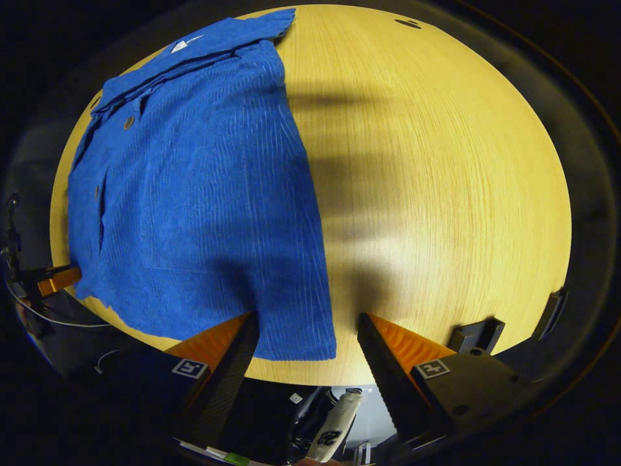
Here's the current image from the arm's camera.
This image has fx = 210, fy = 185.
Q1. From where this photo was taken, how far away is the point at (x=438, y=114)? A rough figure will do.
A1. Approximately 13 cm.

Q2. Which is at less depth: the point at (x=231, y=354) or the point at (x=196, y=158)?
A2. The point at (x=231, y=354), I think.

Q3. how much farther is the point at (x=289, y=139) compared to the point at (x=424, y=348)
A rough figure will do.
A3. 5 cm.

Q4. what is distance of the point at (x=235, y=88) to the camera
A rough figure will do.
A4. That's 13 cm.

Q5. Depth reading at the point at (x=235, y=313)? A rough figure will do.
A5. It's about 14 cm away.

Q6. Estimate how far the point at (x=196, y=158) lies from the point at (x=289, y=139) in the physical scene. A rough figure will do.
A6. It's about 8 cm.

